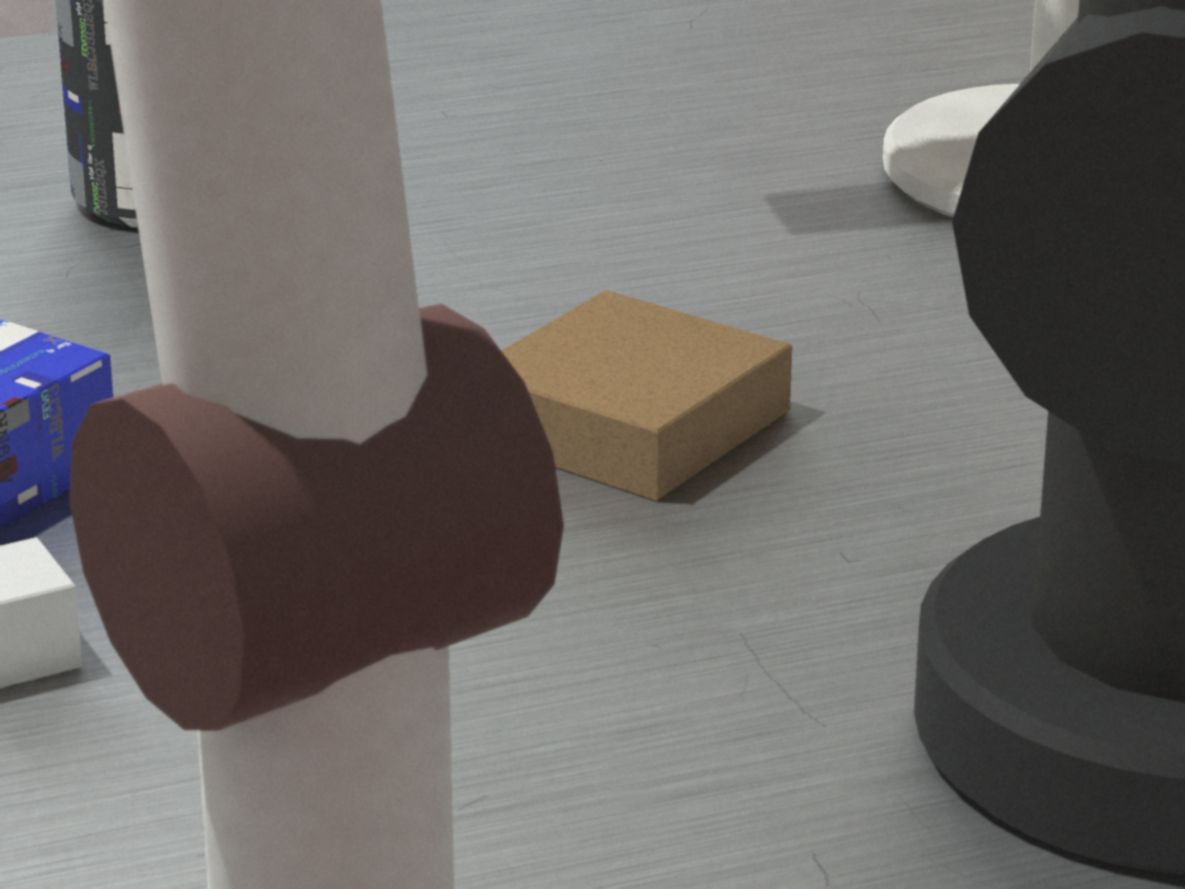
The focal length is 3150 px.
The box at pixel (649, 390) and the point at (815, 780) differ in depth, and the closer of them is the point at (815, 780).
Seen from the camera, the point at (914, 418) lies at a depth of 1022 mm.
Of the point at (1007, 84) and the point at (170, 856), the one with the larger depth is the point at (1007, 84).
